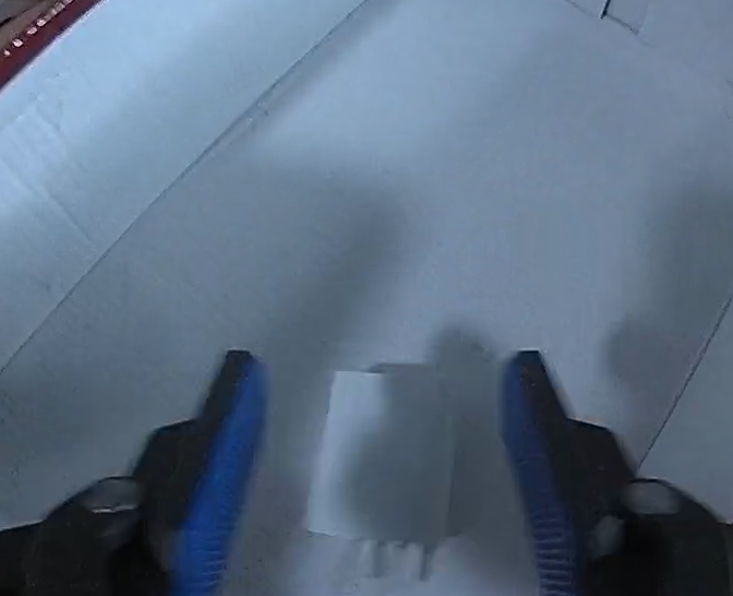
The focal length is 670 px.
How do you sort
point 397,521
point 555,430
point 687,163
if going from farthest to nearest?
point 687,163, point 397,521, point 555,430

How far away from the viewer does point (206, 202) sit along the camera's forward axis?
0.765 feet

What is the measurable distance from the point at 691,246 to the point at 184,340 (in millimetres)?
178

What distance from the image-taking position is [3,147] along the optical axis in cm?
15.1

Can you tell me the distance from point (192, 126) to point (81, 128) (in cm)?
5.3

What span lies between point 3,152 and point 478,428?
0.513ft

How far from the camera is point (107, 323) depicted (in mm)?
219

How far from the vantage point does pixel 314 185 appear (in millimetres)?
235

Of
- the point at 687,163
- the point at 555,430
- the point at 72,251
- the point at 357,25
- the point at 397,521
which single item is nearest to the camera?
the point at 555,430

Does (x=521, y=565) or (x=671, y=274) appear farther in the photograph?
(x=671, y=274)

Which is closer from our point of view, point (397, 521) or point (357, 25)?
point (397, 521)

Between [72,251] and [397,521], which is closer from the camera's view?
[397,521]

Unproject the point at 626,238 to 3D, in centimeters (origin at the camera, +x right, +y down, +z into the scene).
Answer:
(9.1, -1.9, 22.3)

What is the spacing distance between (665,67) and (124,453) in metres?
0.25

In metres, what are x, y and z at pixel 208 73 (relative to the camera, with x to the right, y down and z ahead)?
(-0.052, -0.073, 0.209)

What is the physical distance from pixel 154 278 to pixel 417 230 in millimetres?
92

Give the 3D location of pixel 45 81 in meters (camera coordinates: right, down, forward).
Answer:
(-0.081, -0.052, 0.149)

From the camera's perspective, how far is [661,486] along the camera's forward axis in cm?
8.2

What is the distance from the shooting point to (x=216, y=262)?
0.23 meters

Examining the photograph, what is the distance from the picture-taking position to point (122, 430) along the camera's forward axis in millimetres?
208

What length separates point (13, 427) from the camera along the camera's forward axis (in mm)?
207

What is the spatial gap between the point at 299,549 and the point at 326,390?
0.167 feet

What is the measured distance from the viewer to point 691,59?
0.24m
